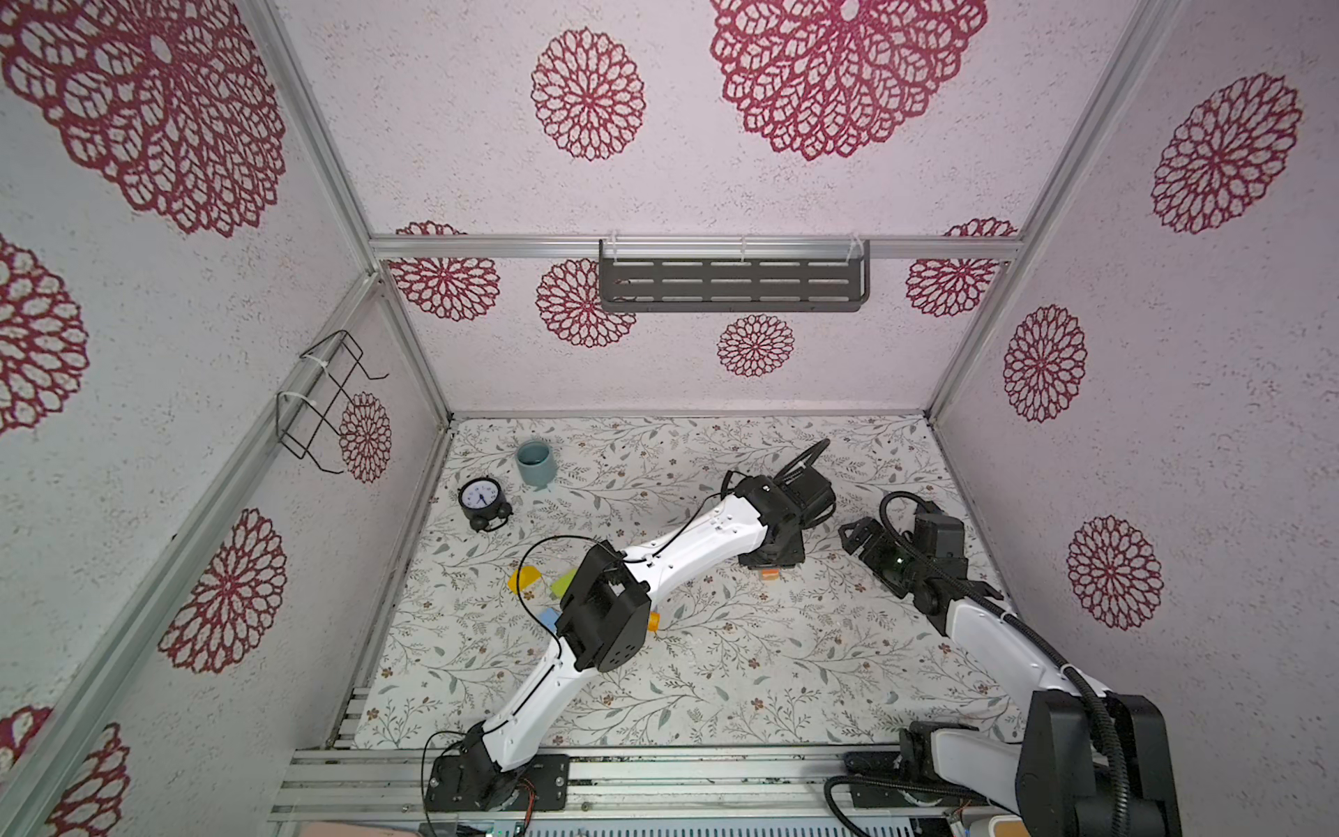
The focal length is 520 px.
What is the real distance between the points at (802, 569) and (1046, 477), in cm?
46.6
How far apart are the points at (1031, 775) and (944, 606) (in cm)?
20.3
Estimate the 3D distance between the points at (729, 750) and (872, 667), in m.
0.28
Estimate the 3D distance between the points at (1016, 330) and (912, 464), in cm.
32.5
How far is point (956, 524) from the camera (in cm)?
68.1
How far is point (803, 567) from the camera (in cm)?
99.0
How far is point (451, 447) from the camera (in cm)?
119.9
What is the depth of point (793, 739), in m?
0.80
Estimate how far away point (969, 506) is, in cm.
113.3
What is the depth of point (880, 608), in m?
0.94
